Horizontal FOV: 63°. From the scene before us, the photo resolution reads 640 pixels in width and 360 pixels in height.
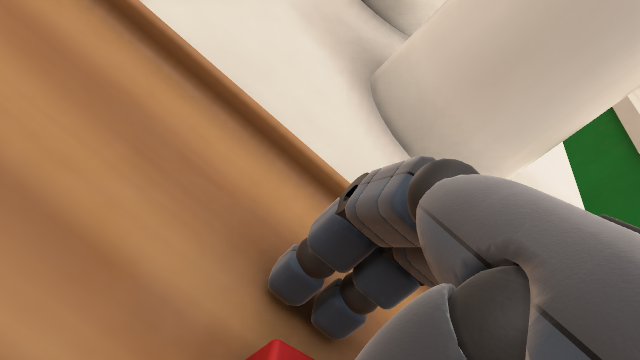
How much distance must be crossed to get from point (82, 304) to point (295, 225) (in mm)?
91

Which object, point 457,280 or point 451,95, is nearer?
point 457,280

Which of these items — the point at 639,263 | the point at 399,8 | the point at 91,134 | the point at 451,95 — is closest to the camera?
the point at 639,263

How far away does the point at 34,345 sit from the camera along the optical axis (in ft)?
0.396

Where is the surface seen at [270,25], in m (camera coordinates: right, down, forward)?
(-0.030, -0.093, 0.316)

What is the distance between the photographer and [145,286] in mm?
148

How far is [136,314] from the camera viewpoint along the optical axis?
141 millimetres

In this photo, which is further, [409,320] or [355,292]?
[355,292]

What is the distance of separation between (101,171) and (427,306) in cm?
12.2

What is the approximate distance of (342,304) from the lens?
0.171m

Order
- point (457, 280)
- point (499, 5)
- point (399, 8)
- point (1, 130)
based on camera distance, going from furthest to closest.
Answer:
point (399, 8) > point (499, 5) > point (1, 130) > point (457, 280)

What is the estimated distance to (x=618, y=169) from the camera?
161.5cm

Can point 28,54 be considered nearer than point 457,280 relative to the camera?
No

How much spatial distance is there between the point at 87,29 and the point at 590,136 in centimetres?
197.2

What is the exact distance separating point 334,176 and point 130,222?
9.4 centimetres

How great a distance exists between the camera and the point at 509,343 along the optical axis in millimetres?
65

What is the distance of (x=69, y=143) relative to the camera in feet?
0.528

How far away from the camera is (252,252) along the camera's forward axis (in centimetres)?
18.4

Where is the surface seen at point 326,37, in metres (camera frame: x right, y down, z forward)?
(0.004, -0.098, 0.362)

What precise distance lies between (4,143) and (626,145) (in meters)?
1.853

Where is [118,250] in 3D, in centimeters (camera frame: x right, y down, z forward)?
(-5.7, 2.0, 15.0)

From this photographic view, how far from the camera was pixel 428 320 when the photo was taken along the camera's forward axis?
0.072m

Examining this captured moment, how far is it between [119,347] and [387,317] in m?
0.111
